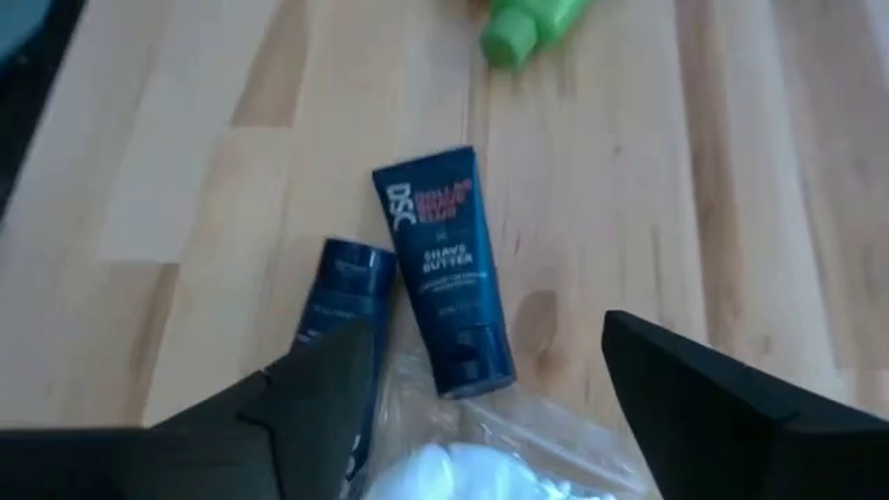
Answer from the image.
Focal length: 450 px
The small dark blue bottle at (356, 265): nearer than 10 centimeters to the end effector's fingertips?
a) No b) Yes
b)

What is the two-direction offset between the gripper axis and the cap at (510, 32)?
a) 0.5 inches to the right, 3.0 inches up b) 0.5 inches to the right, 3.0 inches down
a)

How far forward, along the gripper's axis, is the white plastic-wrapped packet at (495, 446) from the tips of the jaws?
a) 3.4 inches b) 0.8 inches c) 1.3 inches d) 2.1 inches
c)

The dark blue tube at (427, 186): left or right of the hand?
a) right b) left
b)

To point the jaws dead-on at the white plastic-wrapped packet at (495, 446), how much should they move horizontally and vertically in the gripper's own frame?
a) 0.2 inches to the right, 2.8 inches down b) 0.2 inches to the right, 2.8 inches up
a)

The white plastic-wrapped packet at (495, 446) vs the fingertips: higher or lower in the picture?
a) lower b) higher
a)

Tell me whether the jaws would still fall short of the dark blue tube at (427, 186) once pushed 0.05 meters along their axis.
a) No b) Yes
b)

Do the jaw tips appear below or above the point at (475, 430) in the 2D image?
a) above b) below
a)

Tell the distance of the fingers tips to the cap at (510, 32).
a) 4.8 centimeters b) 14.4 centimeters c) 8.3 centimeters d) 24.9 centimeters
b)

